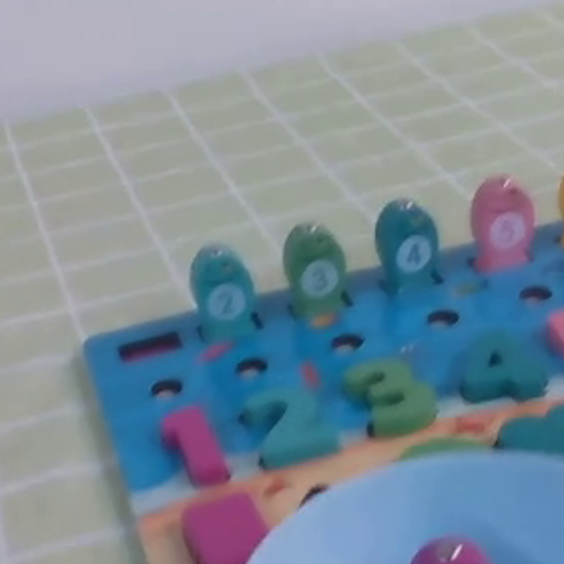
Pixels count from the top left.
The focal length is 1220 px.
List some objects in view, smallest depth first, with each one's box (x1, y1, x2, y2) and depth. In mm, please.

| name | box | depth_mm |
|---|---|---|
| green number three | [345, 359, 438, 438] | 408 |
| teal numbered peg | [191, 245, 257, 341] | 460 |
| teal numbered peg | [283, 223, 347, 317] | 467 |
| teal numbered peg | [375, 199, 440, 293] | 474 |
| pink numbered peg | [470, 175, 536, 273] | 481 |

